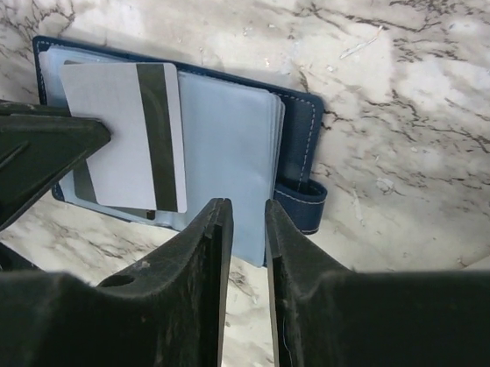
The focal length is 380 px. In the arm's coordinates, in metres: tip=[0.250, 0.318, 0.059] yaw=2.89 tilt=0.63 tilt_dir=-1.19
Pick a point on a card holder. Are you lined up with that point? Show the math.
Card holder: at (300, 194)
Going straight down, the gripper lands at: (281, 169)
Offset right in the picture ~ 0.010 m
Offset up in the picture ~ -0.011 m
Picture right, in the arm's axes = (cos(yaw), sin(yaw)) = (cos(2.89), sin(2.89)) = (-0.969, 0.249)
Picture up, in the arm's axes = (-sin(yaw), cos(yaw)) = (-0.249, -0.969)
Move = offset right * picture right + offset up * picture up = 0.010 * (-0.969, 0.249) + (-0.011) * (-0.249, -0.969) = (-0.007, 0.013) m
Goal = tip + move = (0.250, 0.318) + (-0.007, 0.013) = (0.243, 0.331) m
Length of the move = sqrt((-0.007)**2 + 0.013**2) = 0.015 m
Lined up (within 0.02 m)? 0.015 < 0.02, so yes
